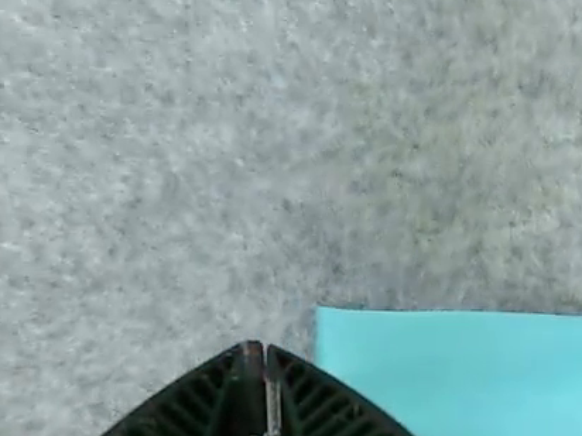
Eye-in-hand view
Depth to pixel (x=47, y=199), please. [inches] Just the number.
7.6
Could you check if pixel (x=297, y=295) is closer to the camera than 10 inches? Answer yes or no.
Yes.
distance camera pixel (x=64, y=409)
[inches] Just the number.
7.3
